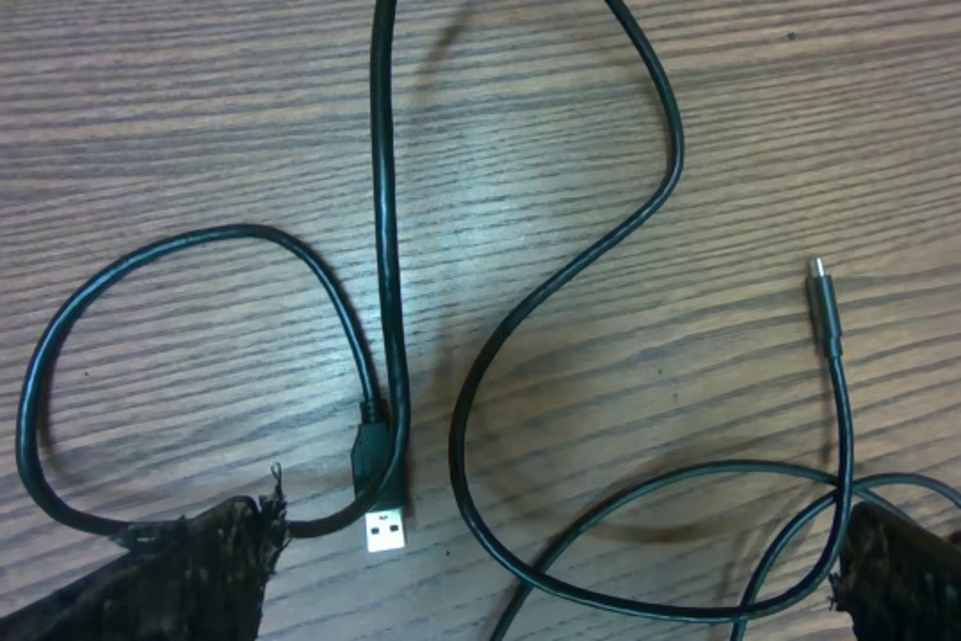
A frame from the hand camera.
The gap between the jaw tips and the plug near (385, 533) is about 11 cm.
